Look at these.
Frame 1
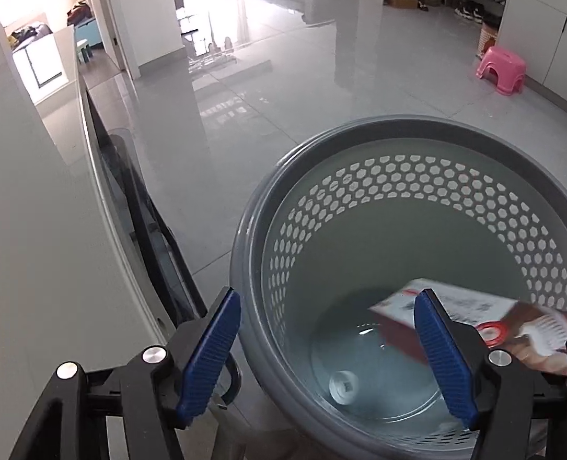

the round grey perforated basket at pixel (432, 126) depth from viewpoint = 0.24 m
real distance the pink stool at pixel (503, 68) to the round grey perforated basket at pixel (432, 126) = 1.91 m
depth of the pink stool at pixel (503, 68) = 1.43 m
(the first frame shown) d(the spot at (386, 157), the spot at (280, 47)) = 2.11 m
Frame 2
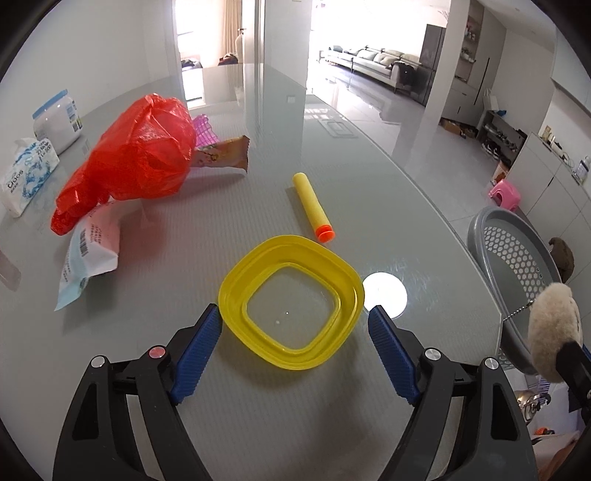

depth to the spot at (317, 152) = 0.24 m
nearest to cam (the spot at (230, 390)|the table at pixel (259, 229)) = the spot at (230, 390)
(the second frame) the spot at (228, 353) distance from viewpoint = 0.12 m
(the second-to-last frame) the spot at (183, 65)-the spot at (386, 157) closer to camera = the spot at (386, 157)
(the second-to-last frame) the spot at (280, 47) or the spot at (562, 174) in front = the spot at (562, 174)
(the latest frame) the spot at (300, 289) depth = 0.14 m
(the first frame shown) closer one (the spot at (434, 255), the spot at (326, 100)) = the spot at (434, 255)
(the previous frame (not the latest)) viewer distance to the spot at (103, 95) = 1.88 m
